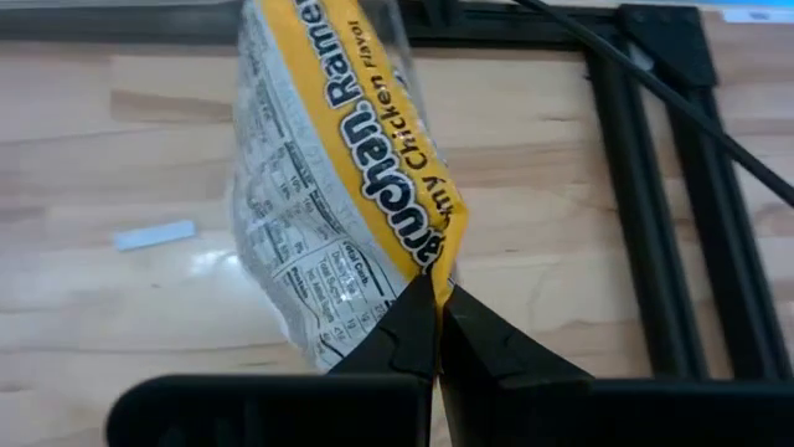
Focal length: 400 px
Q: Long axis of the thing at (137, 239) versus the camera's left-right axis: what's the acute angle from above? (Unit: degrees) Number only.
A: 13
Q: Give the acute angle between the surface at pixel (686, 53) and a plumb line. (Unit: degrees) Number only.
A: 89
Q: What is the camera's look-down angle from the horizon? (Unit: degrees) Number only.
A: 75
